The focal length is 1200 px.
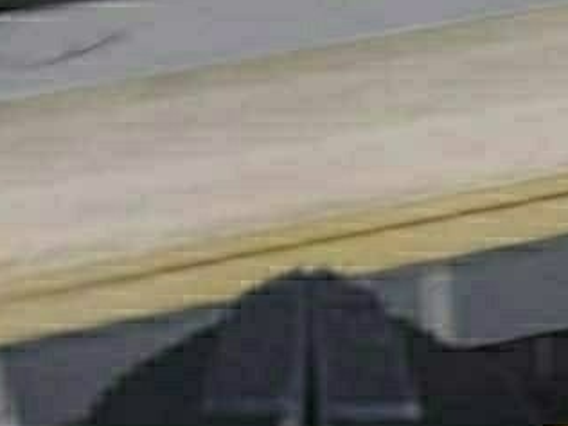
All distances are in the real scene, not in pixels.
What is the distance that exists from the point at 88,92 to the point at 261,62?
10.08 inches

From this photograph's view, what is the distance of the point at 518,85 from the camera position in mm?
1577

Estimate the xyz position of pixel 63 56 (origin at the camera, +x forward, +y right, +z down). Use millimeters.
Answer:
(1815, -331, -235)

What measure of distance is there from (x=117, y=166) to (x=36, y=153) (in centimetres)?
13.9

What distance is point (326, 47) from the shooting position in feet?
5.89

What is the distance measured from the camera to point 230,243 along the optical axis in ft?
4.33

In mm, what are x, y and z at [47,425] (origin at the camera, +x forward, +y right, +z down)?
(1802, -357, 321)

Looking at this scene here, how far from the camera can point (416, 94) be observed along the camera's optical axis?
1593 mm

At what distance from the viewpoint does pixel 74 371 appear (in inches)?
70.82

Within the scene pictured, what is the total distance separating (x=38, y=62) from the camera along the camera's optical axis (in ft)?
5.95

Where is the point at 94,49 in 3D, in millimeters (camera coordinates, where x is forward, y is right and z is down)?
(1821, -286, -247)

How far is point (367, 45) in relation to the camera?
177.9cm

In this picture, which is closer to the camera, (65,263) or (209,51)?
(65,263)

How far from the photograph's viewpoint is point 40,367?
1773 mm

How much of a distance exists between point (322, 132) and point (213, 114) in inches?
7.09

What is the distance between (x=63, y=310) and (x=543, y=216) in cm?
55.0

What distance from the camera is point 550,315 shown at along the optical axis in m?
1.90

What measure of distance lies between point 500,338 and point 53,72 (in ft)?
2.65

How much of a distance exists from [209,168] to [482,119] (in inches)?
13.68
